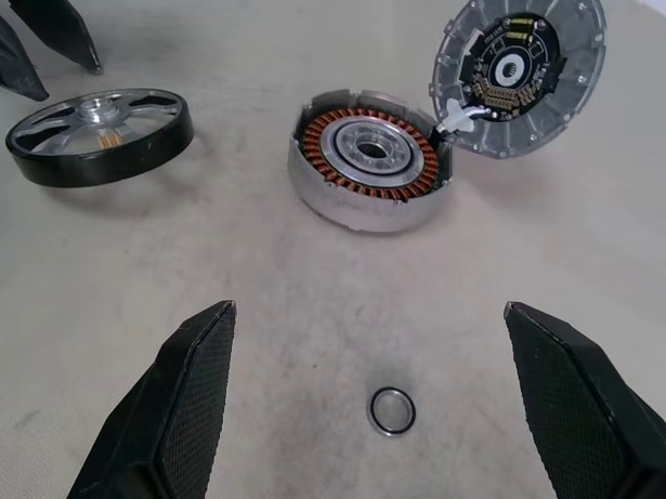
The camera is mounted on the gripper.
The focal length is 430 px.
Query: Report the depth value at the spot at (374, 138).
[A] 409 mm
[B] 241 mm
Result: B
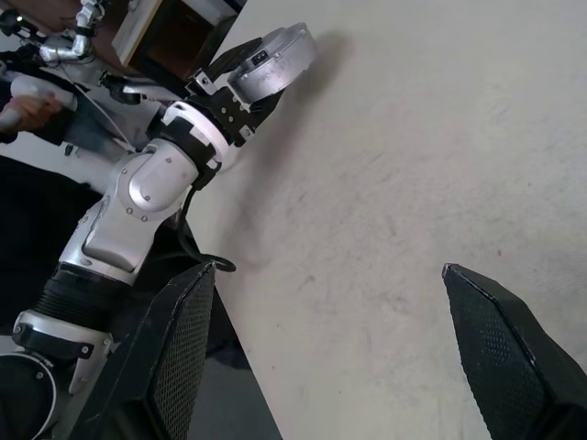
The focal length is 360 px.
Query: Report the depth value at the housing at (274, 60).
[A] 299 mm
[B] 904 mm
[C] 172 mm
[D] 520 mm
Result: A
